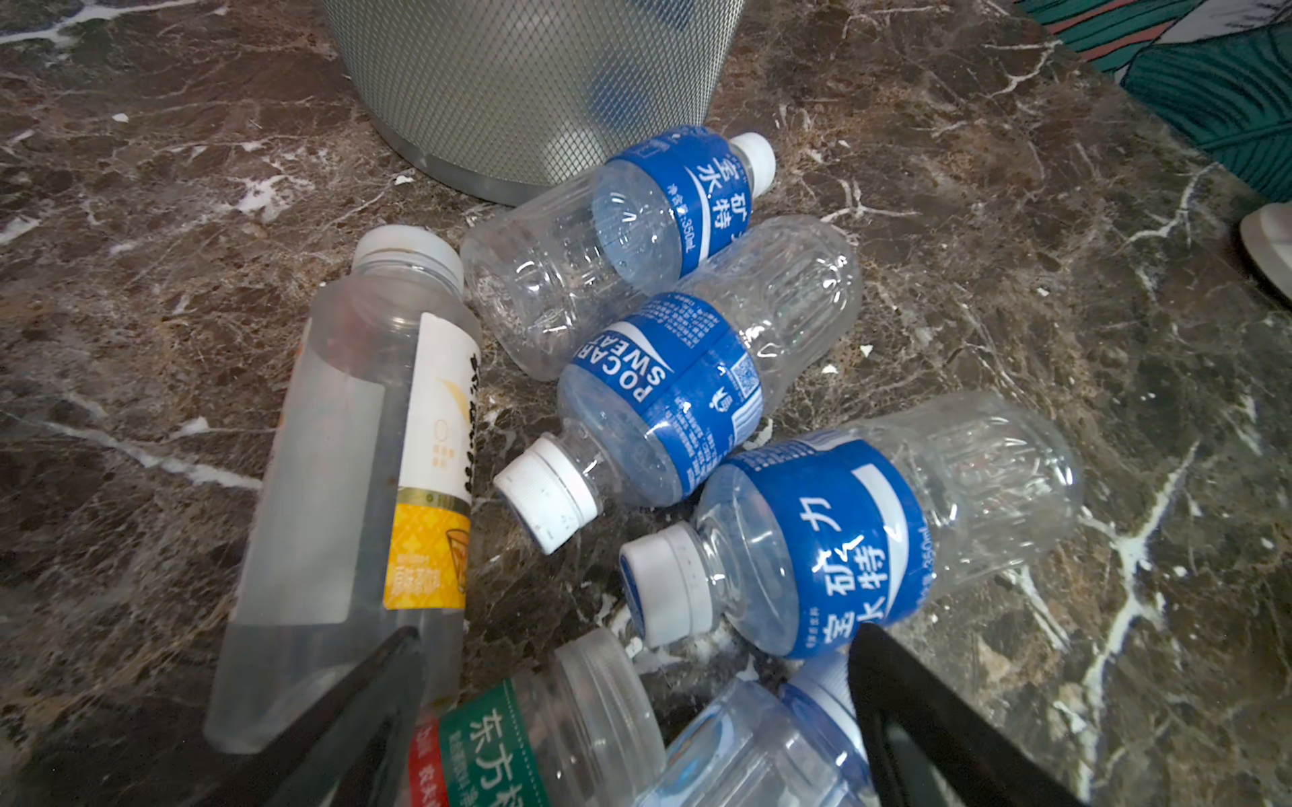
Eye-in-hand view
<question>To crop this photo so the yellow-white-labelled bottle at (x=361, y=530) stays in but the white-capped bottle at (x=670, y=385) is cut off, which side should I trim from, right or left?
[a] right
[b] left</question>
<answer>[a] right</answer>
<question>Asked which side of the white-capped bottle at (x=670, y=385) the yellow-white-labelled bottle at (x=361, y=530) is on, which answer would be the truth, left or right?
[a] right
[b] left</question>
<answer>[b] left</answer>
